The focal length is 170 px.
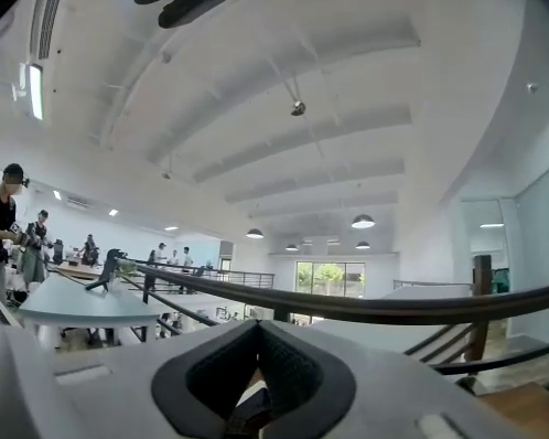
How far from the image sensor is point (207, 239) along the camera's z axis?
552.1cm

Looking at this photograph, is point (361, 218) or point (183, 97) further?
point (361, 218)

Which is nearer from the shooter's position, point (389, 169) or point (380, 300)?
point (380, 300)

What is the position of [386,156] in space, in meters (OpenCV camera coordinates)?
(2.544, -1.477, 3.393)

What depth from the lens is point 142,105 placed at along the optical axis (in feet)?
7.141

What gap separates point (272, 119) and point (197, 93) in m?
1.377

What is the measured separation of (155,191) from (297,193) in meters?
4.337

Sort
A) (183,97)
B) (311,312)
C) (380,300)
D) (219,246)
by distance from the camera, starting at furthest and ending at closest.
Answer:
(219,246) → (183,97) → (311,312) → (380,300)

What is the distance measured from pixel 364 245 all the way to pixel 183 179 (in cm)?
637.0

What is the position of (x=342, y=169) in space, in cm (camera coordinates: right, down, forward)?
(170.6, -127.7, 405.9)

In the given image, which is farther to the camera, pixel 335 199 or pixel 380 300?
pixel 335 199

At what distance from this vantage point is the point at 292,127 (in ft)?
10.135

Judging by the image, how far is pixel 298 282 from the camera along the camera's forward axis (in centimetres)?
583.1

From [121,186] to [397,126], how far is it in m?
6.742

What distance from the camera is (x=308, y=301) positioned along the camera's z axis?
543 millimetres

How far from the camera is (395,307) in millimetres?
409

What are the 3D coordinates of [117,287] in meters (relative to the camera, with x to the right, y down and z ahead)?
(-1.441, 0.594, 1.079)

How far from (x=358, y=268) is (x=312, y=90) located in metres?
5.379

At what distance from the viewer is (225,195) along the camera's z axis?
5981 millimetres

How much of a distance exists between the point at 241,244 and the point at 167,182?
10.527ft

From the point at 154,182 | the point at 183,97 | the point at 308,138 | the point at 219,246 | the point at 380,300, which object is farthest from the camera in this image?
the point at 219,246

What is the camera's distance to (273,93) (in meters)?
2.366

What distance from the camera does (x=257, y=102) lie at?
8.299 ft
